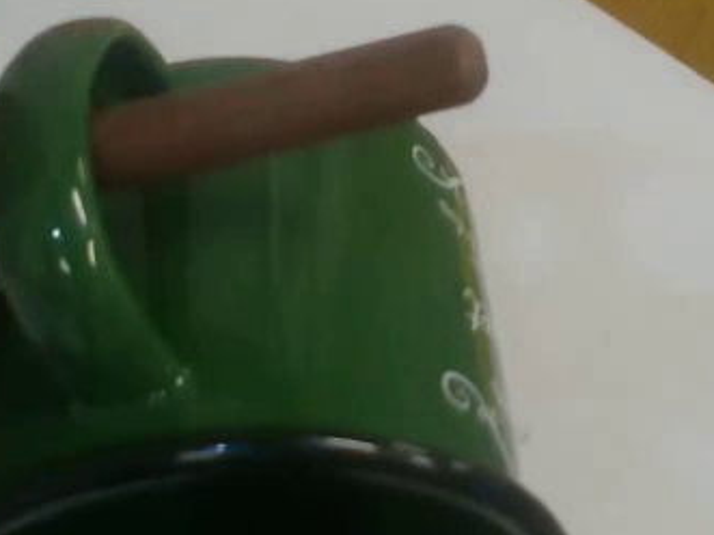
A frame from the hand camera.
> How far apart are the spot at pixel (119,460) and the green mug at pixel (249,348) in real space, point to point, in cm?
2.1 cm
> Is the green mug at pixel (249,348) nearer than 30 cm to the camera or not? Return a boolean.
true
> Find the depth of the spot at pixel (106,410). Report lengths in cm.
15.3 cm
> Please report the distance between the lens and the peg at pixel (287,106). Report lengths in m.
0.143 m
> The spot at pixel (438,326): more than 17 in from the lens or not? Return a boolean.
false
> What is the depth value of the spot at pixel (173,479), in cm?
14.9 cm
